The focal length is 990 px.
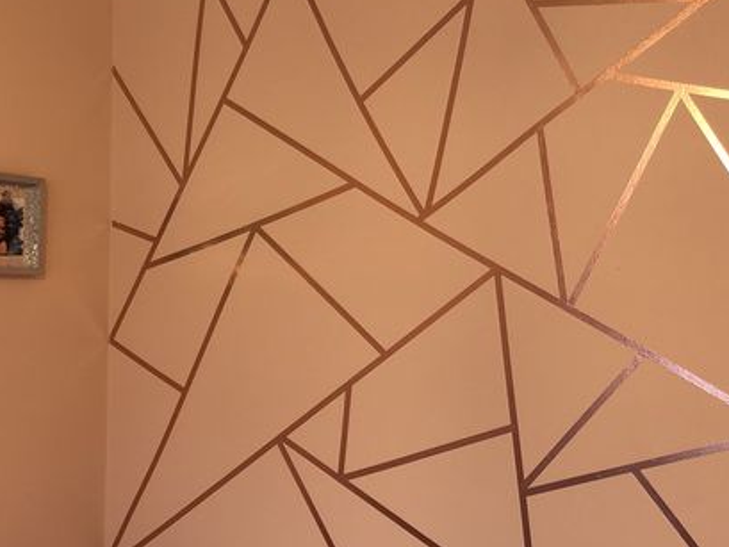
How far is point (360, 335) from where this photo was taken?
2511 millimetres

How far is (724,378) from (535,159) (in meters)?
0.66

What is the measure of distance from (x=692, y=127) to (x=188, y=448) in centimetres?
158

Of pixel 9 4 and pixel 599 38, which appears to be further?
pixel 9 4

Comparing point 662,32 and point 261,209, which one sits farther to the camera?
point 261,209

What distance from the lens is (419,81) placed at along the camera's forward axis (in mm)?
2454

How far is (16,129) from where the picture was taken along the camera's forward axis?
2688 mm

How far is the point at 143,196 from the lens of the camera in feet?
9.47

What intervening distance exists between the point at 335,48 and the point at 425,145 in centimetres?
36

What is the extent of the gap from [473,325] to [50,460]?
125cm

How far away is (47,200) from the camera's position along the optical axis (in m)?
2.77

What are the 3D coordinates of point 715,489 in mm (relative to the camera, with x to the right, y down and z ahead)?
(753, 462, 2051)

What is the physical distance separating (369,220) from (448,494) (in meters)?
0.71

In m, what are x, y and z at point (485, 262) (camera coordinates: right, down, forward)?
(0.29, -0.03, 2.35)

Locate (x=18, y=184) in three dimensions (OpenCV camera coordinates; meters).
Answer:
(-0.89, -0.23, 2.67)

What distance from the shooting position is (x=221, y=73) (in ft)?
9.04

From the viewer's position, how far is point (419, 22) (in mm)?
2462

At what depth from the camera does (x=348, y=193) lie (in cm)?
254

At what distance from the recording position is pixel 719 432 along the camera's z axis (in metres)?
2.05

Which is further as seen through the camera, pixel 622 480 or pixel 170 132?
pixel 170 132

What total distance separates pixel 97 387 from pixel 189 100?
0.85m
